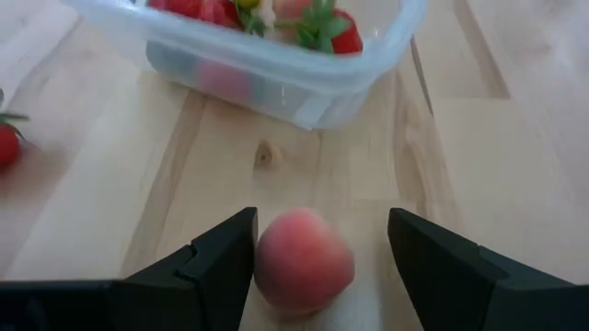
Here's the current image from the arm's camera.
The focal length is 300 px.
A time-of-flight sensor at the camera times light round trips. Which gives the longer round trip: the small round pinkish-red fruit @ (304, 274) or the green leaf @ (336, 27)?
The green leaf
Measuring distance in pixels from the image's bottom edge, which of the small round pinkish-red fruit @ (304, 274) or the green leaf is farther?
The green leaf
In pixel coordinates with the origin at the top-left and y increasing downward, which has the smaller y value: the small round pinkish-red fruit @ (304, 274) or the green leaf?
The green leaf
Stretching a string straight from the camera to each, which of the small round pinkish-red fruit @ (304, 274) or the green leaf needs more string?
The green leaf
